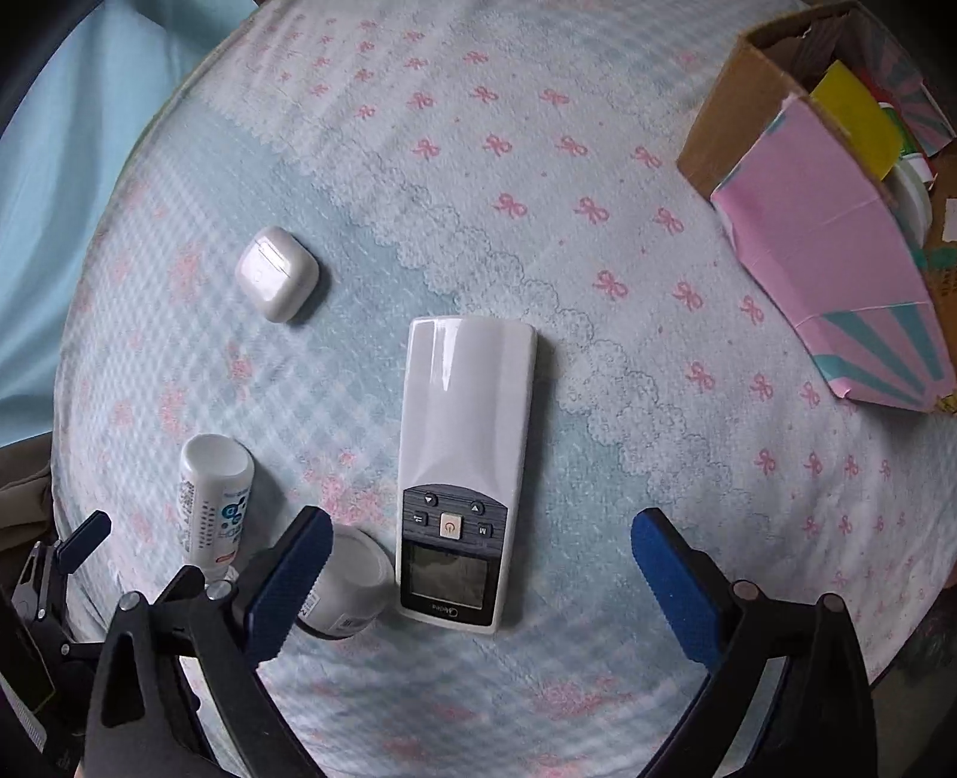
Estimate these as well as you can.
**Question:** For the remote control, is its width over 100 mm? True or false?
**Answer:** false

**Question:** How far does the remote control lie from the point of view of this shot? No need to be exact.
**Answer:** 159 mm

